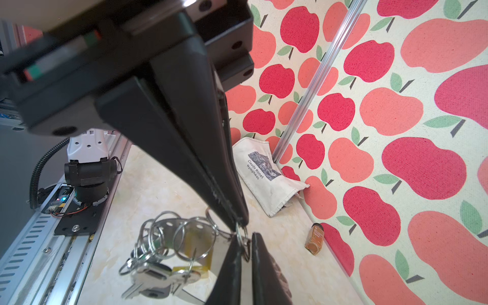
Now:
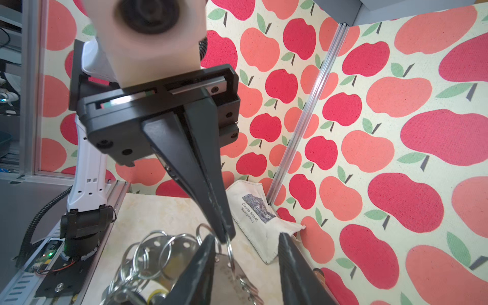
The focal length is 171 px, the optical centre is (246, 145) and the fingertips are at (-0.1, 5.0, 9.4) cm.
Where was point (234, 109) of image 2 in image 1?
[245, 36]
